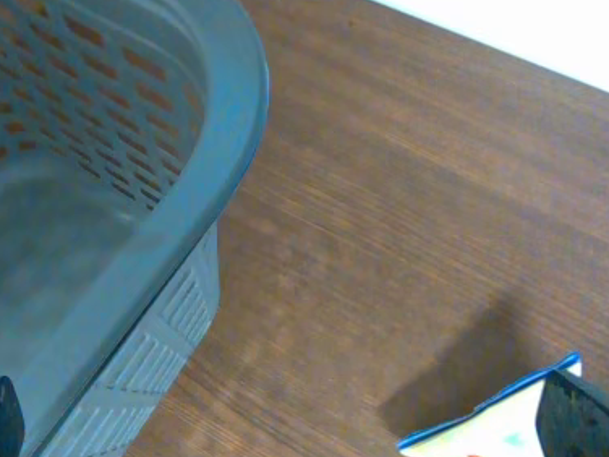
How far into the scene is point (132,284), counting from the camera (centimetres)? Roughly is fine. 14
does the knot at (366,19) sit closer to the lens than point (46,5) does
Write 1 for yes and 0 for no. No knot visible.
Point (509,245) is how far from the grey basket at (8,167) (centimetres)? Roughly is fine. 43
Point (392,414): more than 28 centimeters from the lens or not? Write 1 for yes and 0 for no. 1
